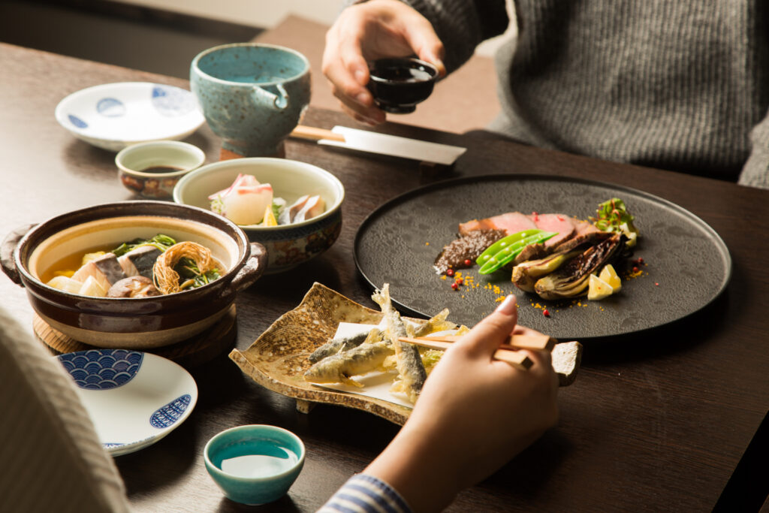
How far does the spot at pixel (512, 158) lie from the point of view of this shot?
Approximately 1186 mm.
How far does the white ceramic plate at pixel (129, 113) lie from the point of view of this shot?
Approximately 1212 mm.
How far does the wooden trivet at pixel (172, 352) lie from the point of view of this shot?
Approximately 817 mm.
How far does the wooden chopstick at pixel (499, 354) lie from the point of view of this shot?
Approximately 711 mm.
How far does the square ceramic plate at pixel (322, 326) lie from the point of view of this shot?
Approximately 844 mm.
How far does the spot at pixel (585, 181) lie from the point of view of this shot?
Approximately 1108 mm.
